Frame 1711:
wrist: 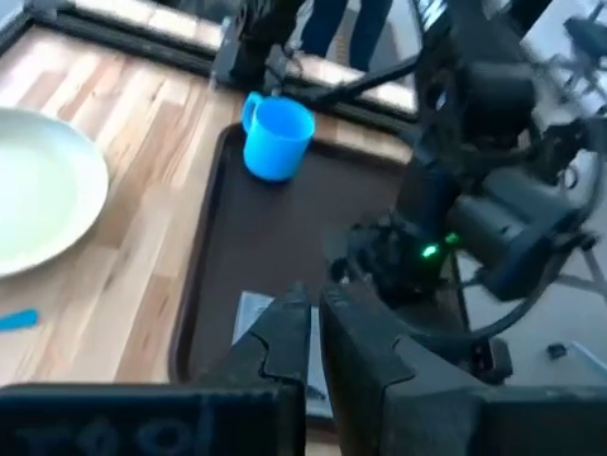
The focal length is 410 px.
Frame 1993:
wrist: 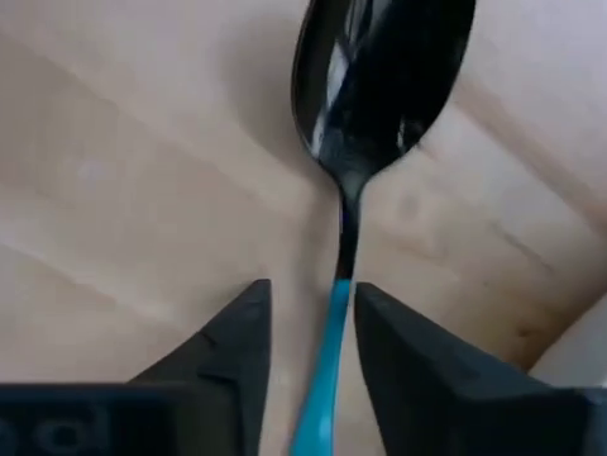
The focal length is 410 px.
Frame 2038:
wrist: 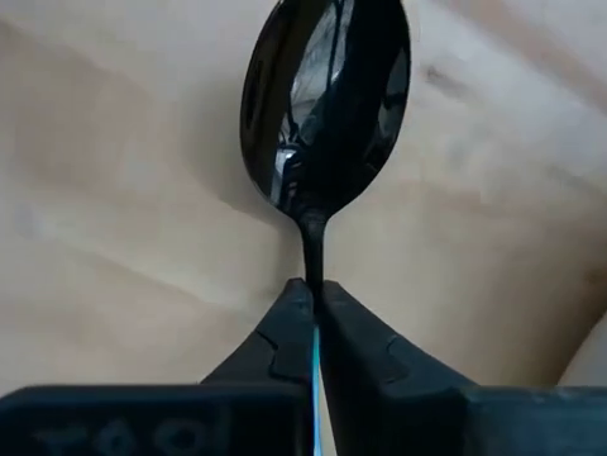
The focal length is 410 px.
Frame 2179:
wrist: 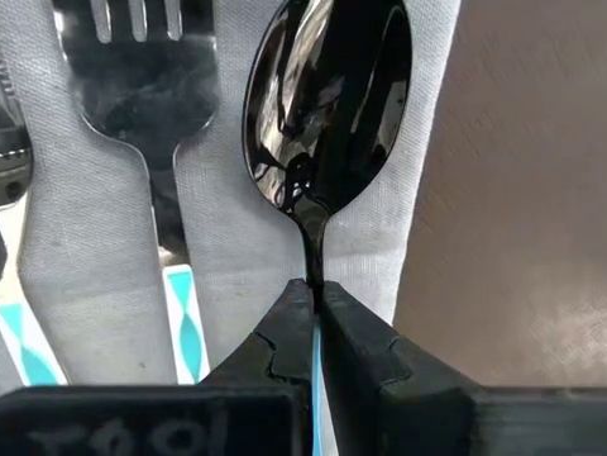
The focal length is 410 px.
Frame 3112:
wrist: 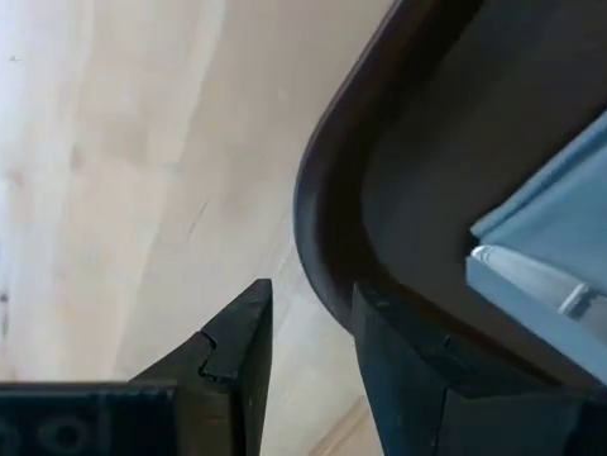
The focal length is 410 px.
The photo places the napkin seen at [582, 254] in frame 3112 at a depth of 6 inches.
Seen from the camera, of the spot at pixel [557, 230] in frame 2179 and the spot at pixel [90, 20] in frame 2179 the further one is the spot at pixel [557, 230] in frame 2179.
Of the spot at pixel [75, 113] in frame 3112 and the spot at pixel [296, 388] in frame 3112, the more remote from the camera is the spot at pixel [296, 388] in frame 3112.
